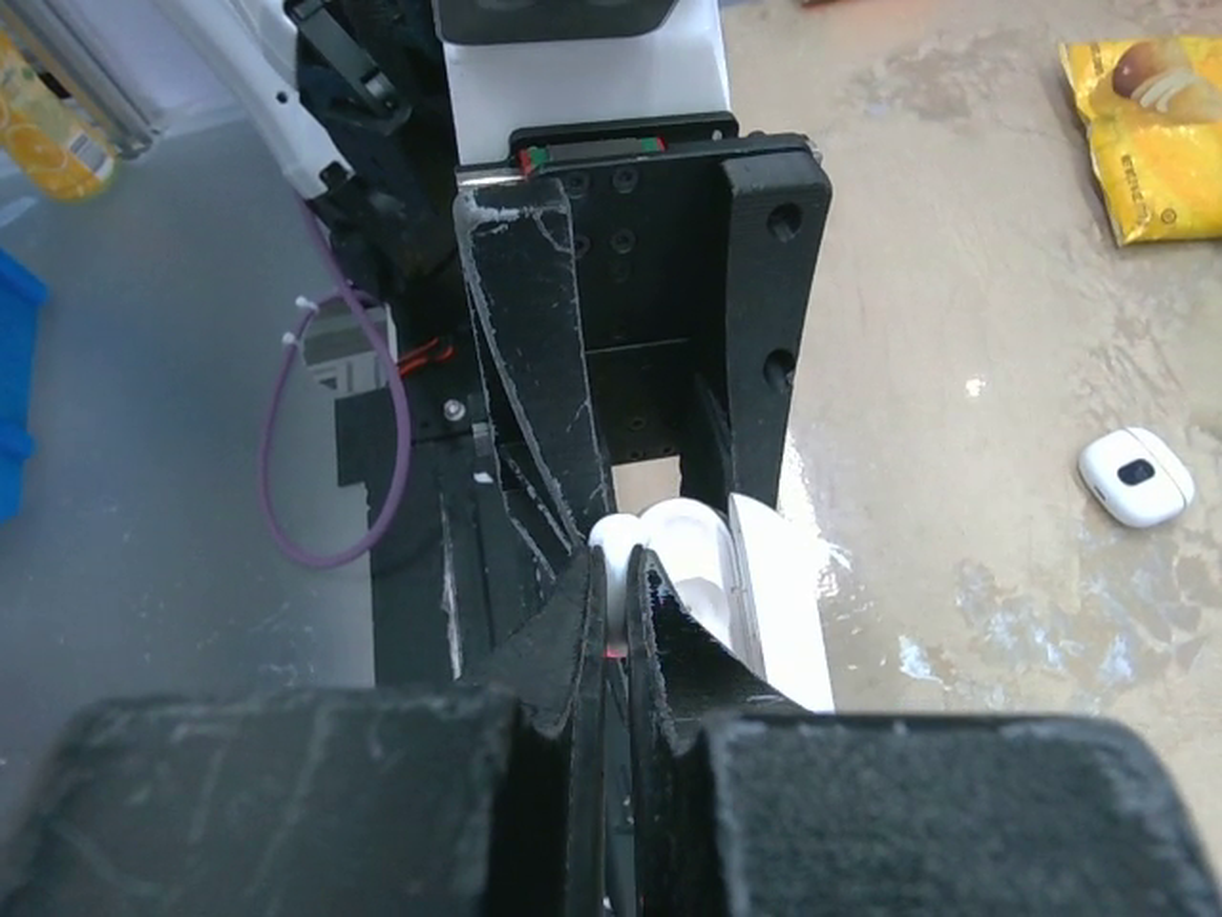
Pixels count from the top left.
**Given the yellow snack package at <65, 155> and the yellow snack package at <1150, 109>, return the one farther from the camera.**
The yellow snack package at <65, 155>, it's more distant.

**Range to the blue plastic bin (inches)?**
Close to 21.9 inches.

